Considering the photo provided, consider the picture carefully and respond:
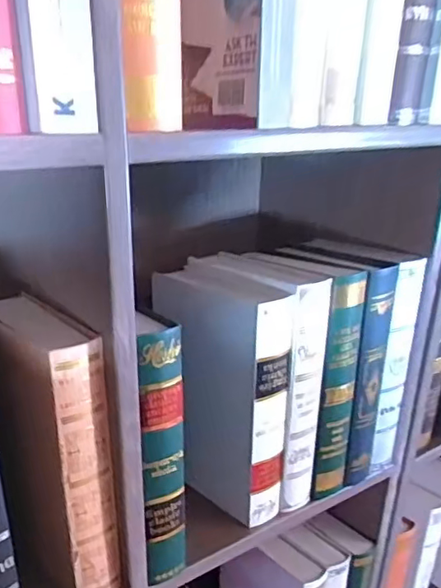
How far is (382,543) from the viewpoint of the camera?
29.47 inches

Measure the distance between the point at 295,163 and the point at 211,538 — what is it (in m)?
0.492

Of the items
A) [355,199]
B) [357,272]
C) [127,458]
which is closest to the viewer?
[127,458]

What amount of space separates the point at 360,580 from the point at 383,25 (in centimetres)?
65.9

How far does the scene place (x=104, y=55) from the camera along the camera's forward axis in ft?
1.199

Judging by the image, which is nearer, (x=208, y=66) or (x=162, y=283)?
(x=208, y=66)

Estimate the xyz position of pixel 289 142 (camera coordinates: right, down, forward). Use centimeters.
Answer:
(6.5, -14.1, 58.8)

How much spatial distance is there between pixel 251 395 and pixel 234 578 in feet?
1.355

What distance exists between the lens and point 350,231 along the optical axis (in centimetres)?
73.3

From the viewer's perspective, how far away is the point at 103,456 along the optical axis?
0.443 m

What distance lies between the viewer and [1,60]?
343 millimetres

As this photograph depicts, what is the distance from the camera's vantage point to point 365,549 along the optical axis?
732 mm

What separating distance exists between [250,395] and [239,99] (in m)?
0.259

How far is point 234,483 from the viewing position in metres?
0.583

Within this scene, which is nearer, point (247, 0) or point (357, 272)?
point (247, 0)

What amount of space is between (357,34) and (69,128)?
0.935 ft

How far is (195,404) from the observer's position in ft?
2.011

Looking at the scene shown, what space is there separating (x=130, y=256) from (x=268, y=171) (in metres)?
0.453

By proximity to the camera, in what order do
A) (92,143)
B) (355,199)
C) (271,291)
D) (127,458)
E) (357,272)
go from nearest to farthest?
(92,143) < (127,458) < (271,291) < (357,272) < (355,199)

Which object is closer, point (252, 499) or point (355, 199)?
point (252, 499)

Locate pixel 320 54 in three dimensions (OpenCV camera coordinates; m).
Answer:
(0.079, -0.187, 0.503)

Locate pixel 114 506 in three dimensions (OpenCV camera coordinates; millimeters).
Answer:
(-95, 193, 467)

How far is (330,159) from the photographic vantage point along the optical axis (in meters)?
0.739
